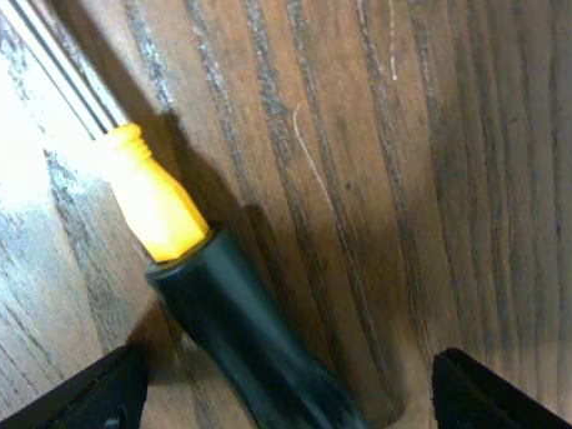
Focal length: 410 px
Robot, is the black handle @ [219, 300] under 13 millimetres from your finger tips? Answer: No.
